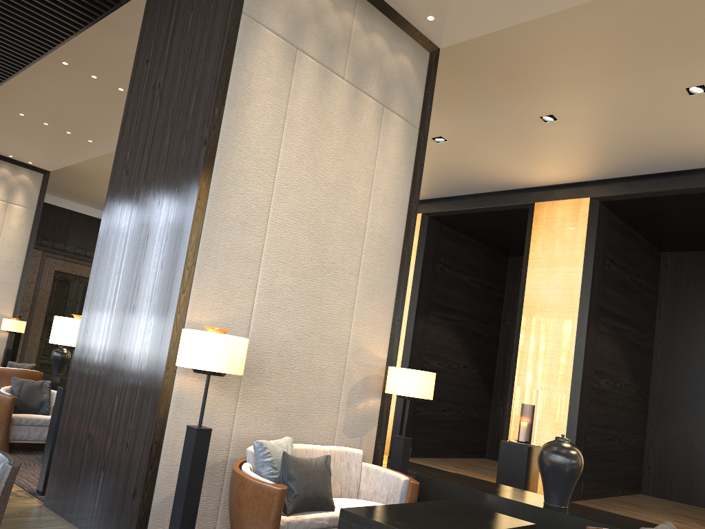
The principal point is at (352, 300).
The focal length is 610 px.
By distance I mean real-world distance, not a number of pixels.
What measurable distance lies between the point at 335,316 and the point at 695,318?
314 inches

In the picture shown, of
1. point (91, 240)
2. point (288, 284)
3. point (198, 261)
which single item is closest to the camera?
point (198, 261)

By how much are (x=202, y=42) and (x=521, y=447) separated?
6225 mm

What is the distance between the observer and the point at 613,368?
9069 mm

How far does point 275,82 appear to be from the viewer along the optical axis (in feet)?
13.5

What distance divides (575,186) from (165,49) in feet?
20.9

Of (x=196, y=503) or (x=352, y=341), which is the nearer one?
(x=196, y=503)

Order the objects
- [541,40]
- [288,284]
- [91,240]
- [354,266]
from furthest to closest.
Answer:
[91,240] → [541,40] → [354,266] → [288,284]

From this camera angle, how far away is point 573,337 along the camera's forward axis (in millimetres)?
8383

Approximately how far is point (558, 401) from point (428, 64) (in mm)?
5047

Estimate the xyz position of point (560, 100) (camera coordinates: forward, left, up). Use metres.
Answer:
(6.45, -2.20, 2.12)

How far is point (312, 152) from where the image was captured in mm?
4372

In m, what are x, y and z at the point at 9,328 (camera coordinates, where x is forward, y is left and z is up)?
(10.71, 6.03, -0.50)

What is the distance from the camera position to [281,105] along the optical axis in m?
4.15

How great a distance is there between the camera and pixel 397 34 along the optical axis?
5039 mm

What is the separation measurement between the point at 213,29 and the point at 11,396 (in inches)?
156

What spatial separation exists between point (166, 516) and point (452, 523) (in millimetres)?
1671

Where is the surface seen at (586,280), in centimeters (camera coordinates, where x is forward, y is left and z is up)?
(844, -324, 28)

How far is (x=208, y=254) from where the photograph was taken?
3.75 metres

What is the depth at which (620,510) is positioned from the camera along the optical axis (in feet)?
26.3

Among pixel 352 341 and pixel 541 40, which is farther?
pixel 541 40

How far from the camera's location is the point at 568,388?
8289 mm

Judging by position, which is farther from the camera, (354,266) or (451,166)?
(451,166)
